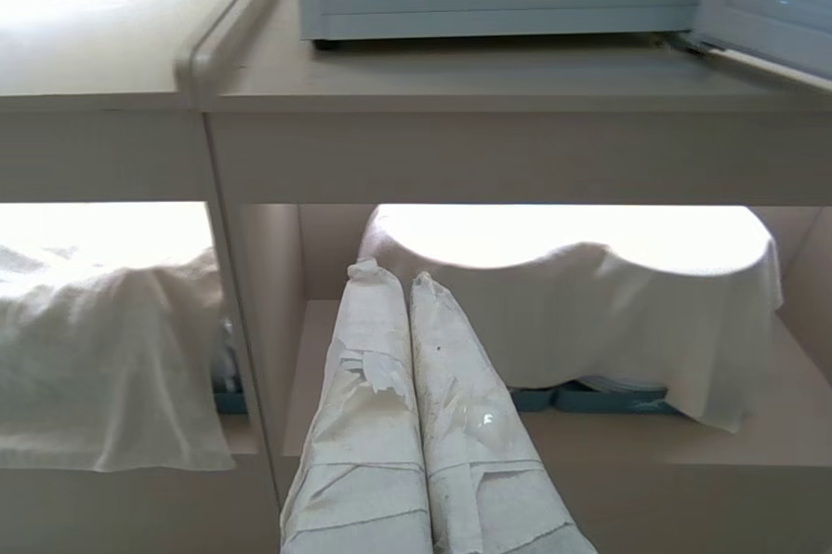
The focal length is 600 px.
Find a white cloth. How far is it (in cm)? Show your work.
Position in the image: (613, 291)
Edge pixels: (362, 243), (769, 325)
Apparent span = sqrt((769 - 362)**2 + (325 - 243)**2) = 415 px
True span ~ 53.6 cm
Distance = focal length * true span / apparent span = 600 * 53.6 / 415 = 77.5 cm
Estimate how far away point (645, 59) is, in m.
0.531
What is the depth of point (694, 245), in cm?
73.4
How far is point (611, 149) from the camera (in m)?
0.514
